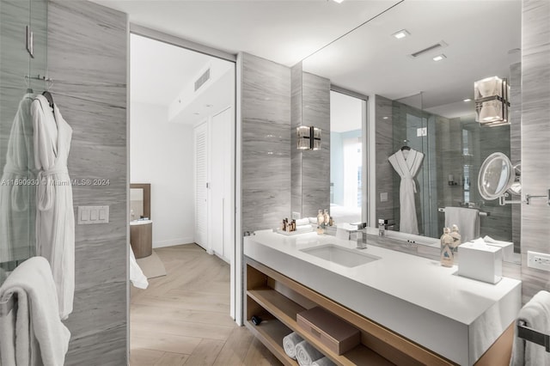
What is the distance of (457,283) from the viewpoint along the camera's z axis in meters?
1.22

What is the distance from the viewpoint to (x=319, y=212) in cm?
243

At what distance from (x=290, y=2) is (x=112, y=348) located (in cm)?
261

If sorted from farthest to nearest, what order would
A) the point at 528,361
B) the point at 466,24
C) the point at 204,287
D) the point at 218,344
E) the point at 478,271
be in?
the point at 204,287, the point at 218,344, the point at 466,24, the point at 478,271, the point at 528,361

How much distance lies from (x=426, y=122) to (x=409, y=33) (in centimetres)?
63

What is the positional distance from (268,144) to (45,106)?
64.4 inches

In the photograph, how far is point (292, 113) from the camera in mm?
2672

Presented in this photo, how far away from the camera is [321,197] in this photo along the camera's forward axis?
2.46 m

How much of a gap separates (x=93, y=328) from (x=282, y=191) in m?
1.79

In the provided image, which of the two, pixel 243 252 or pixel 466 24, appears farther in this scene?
pixel 243 252

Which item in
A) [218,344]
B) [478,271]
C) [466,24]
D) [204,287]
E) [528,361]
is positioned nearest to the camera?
[528,361]

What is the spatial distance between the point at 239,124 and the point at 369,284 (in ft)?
5.70

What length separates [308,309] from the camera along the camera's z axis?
6.23 ft

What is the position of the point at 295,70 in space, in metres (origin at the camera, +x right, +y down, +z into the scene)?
(0.20, -1.14, 2.64)

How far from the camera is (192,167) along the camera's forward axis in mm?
5359

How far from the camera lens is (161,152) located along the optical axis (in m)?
5.05

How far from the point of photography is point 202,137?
4992 millimetres

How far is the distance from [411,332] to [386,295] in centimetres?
16

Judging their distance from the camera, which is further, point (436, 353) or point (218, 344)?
point (218, 344)

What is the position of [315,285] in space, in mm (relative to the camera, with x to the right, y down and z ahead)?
(238, 598, 1518)

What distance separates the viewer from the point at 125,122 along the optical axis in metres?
1.86

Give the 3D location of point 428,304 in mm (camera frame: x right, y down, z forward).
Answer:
(604, 479, 1025)

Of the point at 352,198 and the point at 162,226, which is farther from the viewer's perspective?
the point at 162,226
